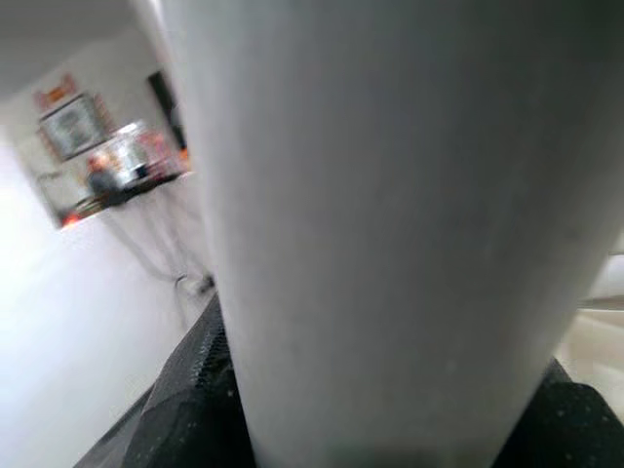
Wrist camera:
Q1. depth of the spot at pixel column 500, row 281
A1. It's roughly 4.6 cm from the lens.

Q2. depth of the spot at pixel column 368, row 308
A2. It's roughly 4.9 cm from the lens.

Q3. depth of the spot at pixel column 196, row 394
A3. It's roughly 6.1 cm from the lens.

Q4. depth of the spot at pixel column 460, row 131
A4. It's roughly 3.9 cm from the lens.

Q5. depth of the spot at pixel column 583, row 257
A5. It's roughly 5.0 cm from the lens.

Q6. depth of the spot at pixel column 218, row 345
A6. It's roughly 6.5 cm from the lens.

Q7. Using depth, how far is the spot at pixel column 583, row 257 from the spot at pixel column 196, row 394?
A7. About 5.7 cm apart.

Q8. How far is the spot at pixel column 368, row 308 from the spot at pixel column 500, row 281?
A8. Roughly 1.6 cm in a straight line.

